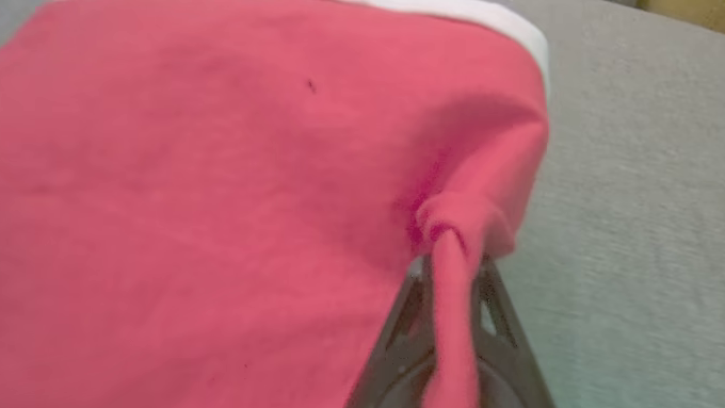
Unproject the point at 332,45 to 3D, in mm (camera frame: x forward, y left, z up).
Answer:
(121, 6, 35)

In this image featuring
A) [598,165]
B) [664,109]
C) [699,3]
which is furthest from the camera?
[699,3]

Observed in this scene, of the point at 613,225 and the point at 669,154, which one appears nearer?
the point at 613,225

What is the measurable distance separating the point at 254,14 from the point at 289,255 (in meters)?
0.056

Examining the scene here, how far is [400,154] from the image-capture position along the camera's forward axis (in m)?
0.111

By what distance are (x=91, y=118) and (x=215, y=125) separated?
26mm

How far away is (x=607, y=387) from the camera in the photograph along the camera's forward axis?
14.1 centimetres

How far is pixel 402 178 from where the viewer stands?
0.111 meters

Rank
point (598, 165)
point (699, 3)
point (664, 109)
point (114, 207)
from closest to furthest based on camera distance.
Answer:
point (114, 207)
point (598, 165)
point (664, 109)
point (699, 3)

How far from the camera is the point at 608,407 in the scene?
13.7cm

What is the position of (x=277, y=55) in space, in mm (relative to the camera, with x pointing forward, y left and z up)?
(121, 18, 32)

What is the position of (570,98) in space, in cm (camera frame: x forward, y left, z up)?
(21.2, -8.7, 4.4)

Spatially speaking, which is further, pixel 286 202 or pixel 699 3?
pixel 699 3

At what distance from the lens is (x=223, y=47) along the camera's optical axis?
12.3 centimetres

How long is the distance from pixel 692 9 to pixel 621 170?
0.322 m

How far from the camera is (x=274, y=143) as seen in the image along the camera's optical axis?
118mm

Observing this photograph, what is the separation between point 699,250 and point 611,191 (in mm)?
38

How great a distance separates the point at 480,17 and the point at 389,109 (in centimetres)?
3.6

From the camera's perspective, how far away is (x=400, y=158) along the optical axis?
11.1 cm

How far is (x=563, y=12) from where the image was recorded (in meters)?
0.260

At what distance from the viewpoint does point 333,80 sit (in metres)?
0.117

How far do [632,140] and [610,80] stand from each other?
3.8cm

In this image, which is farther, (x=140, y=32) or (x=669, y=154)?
(x=669, y=154)
